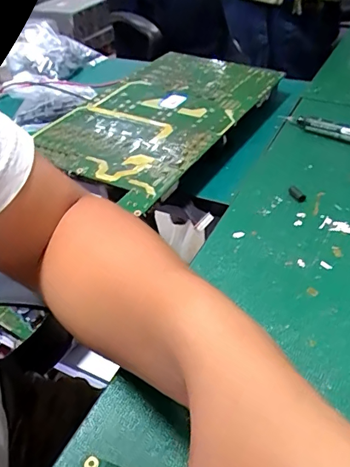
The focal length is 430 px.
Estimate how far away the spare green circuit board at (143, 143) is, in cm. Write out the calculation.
Endpoints: (124, 208), (274, 70)
Actual span ≈ 25.1 cm
Span in pixels = √((274 - 124)² + (208 - 70)²) = 204 px
Depth = focal length × actual span / span in pixels = 430 × 25.1 / 204 = 52.9 cm
